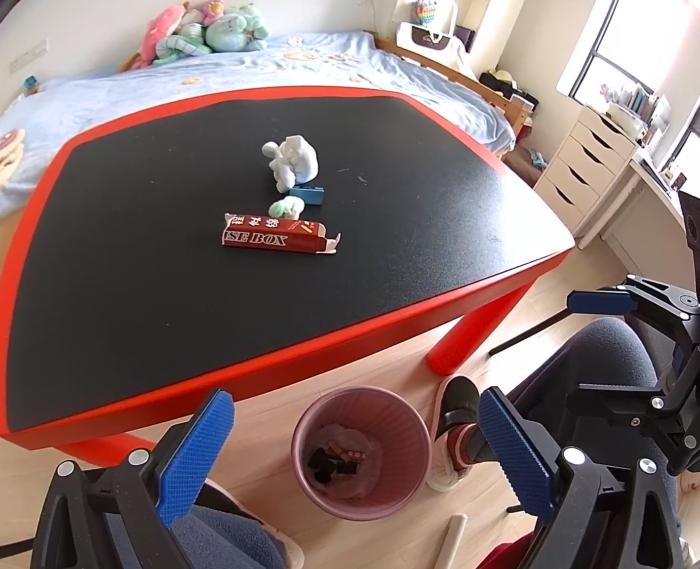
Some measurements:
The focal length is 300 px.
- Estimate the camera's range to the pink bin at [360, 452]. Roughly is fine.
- 0.54 metres.
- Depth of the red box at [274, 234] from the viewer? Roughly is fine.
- 0.23 metres.
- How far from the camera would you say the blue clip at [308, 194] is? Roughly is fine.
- 0.27 metres.
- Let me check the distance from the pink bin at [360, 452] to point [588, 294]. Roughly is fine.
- 0.52 metres.
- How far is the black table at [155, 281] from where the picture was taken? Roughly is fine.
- 0.19 metres.
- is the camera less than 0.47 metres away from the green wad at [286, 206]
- Yes.
